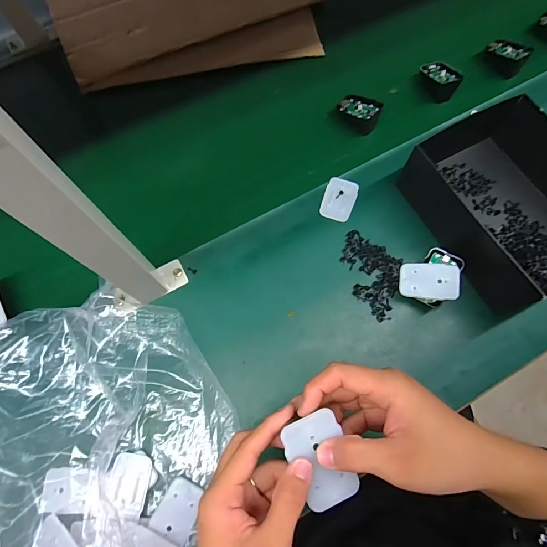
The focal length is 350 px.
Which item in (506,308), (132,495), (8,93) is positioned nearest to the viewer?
(132,495)

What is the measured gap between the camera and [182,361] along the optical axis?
1.404 ft

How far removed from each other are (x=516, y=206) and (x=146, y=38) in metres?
0.665

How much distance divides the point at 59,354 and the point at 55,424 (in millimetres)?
80

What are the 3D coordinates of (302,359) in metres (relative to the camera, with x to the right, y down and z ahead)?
(0.036, 0.109, 0.437)

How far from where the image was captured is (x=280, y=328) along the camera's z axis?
0.447 m

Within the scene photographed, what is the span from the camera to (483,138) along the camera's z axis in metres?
0.530

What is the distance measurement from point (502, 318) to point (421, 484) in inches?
11.98

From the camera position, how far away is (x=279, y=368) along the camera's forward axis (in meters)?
0.431

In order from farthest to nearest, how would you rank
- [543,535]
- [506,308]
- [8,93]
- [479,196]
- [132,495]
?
1. [8,93]
2. [479,196]
3. [506,308]
4. [132,495]
5. [543,535]

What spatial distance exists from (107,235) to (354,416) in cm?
26.7

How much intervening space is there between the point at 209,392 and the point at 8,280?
12.53 inches

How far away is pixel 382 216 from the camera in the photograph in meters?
0.503

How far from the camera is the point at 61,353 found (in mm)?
425

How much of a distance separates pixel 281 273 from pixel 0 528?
0.424 m

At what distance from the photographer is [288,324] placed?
1.472 ft

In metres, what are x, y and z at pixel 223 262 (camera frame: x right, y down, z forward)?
(-0.066, -0.014, 0.463)

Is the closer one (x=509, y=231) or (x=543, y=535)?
(x=543, y=535)

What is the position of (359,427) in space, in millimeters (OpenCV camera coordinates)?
(73, 131, 295)

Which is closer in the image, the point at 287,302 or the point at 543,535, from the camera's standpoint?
the point at 543,535

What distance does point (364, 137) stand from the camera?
0.555 meters

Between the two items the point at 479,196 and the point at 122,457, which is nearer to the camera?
the point at 122,457

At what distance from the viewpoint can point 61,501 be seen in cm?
38.1
